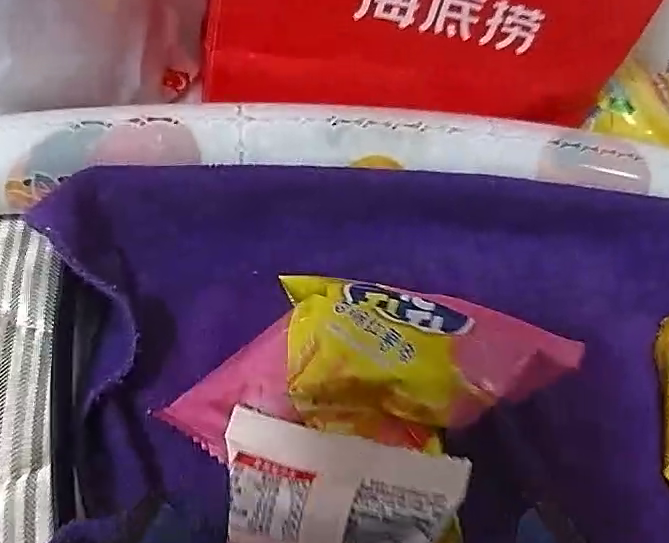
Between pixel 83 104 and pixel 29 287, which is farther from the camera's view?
pixel 83 104

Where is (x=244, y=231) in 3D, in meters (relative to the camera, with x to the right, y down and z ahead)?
(-0.037, -0.017, 0.256)

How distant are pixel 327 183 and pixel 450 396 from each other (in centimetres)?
12.7

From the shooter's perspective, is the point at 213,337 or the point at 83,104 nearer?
the point at 213,337

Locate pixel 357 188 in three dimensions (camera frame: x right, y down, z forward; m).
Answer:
(0.010, -0.036, 0.268)

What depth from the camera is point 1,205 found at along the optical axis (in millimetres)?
236

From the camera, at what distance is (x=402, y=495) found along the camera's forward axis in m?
0.155

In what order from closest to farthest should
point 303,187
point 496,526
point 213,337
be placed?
1. point 496,526
2. point 213,337
3. point 303,187

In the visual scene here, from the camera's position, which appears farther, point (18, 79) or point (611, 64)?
point (611, 64)

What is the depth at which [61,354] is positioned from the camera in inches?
7.07

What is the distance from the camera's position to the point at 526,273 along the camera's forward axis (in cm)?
29.1

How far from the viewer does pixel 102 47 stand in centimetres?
25.9

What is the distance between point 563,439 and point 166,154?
0.199m

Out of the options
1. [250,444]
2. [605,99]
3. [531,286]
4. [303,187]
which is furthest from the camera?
[605,99]

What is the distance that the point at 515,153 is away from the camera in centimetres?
29.3

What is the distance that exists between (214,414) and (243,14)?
0.615ft

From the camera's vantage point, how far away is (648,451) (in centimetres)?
23.7

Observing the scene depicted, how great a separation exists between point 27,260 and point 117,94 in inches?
3.72

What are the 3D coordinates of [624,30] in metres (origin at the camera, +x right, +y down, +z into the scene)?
(0.156, -0.137, 0.295)

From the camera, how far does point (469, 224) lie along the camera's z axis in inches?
11.45

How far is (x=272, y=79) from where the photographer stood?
303 mm

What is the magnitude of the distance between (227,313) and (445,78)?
173 millimetres

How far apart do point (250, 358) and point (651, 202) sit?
0.824 feet
